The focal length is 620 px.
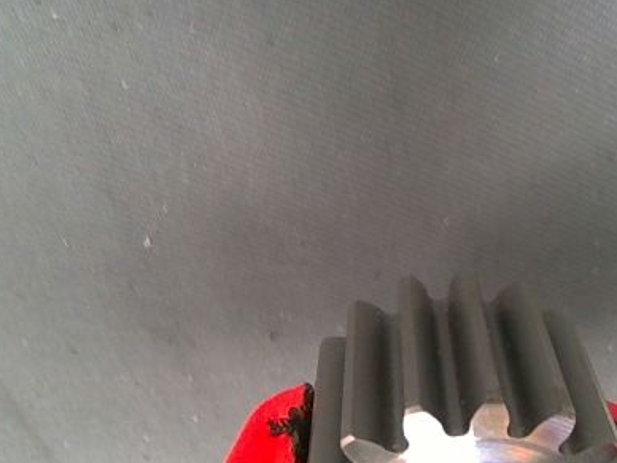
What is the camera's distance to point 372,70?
103 millimetres

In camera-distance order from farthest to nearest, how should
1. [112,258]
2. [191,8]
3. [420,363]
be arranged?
[112,258], [191,8], [420,363]

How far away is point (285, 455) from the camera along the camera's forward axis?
0.077 metres

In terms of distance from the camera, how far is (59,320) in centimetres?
13.0

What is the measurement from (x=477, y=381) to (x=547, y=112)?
5.7 cm

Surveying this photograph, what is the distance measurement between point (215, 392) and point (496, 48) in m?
0.092

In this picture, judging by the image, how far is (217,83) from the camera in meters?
0.105

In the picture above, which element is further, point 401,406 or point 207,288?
point 207,288

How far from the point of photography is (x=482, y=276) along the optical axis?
0.123 m

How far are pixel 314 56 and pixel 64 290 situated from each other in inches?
2.63

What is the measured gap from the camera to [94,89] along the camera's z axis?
0.106 metres

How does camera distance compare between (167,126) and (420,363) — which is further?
(167,126)

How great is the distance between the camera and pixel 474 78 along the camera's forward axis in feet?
0.337

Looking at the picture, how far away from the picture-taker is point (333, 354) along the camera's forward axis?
91mm

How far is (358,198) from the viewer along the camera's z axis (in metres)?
0.114

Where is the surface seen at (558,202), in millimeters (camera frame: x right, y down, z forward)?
(48, -6, 113)

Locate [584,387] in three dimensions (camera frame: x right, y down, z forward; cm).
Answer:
(3.5, 2.0, 7.4)

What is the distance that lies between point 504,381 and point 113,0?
0.262 ft

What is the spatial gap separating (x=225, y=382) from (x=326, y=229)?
0.045m

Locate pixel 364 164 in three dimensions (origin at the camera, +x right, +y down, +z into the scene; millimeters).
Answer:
(10, -12, 111)

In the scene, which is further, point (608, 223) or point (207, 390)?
point (207, 390)

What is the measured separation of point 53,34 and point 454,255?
78 mm

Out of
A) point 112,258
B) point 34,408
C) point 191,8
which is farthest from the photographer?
point 34,408
